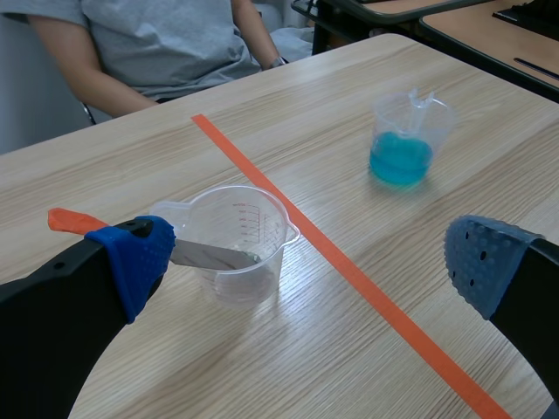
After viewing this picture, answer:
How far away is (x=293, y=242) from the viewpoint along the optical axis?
377 mm

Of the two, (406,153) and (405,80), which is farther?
(405,80)

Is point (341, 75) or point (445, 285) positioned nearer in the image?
point (445, 285)

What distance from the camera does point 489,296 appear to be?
0.09 metres

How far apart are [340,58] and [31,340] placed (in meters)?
0.70

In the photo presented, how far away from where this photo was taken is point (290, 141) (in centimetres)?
49.2

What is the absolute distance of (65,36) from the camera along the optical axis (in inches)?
27.11

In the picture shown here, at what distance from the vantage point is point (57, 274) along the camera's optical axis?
70mm

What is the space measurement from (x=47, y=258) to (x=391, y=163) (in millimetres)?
397

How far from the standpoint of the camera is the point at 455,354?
30.2 centimetres

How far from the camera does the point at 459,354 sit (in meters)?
0.30

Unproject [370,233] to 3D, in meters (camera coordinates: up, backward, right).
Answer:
(-0.019, -0.388, 0.100)

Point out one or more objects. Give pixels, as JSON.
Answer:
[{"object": "orange-red handle", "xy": [75, 222]}, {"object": "clear measuring cup", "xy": [242, 242]}]

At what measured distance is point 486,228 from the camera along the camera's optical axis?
0.291 feet

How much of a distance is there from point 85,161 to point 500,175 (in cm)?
55.7

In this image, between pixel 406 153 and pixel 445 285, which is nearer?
pixel 445 285

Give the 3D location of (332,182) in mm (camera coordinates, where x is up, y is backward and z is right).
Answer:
(43, -439, 64)

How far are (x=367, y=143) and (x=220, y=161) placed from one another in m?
0.21
